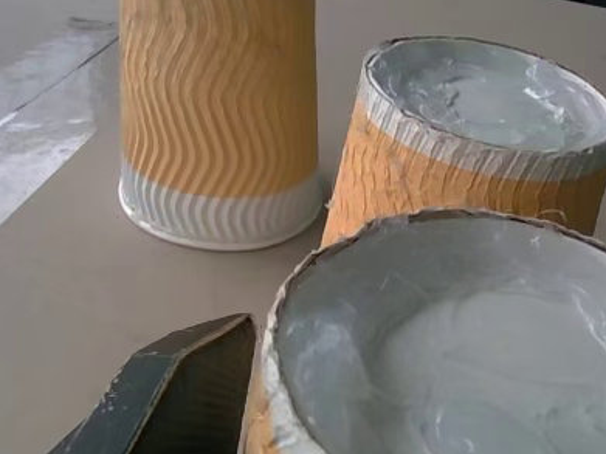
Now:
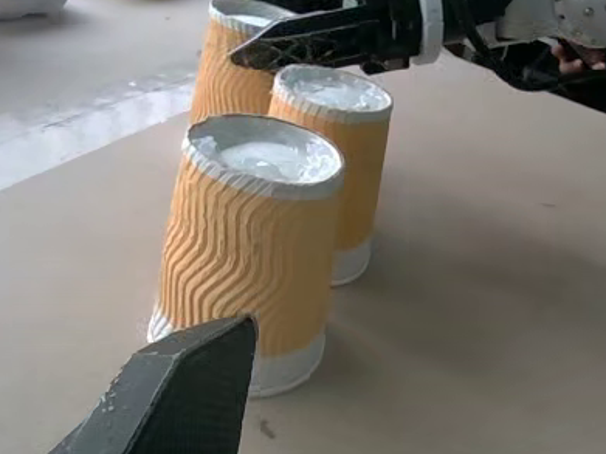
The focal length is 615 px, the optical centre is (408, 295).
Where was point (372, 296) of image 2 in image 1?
hidden
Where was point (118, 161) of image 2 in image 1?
[18, 276]
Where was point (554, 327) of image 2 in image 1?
out of view
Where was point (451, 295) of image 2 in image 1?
out of view
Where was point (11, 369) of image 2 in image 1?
out of view
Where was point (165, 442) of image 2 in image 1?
on the gripper
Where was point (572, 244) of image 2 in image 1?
out of view
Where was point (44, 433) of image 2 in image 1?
out of view
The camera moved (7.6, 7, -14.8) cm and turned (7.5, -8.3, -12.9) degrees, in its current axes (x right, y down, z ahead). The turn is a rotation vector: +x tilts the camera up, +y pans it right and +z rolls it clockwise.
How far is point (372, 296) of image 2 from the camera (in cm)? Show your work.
In image 1: hidden, so can't triangulate
Estimated depth ≈ 30.0 cm
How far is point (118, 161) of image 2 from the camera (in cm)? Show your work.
In image 1: (18, 276)
Lens distortion: too large to triangulate
Estimated depth ≈ 33.5 cm
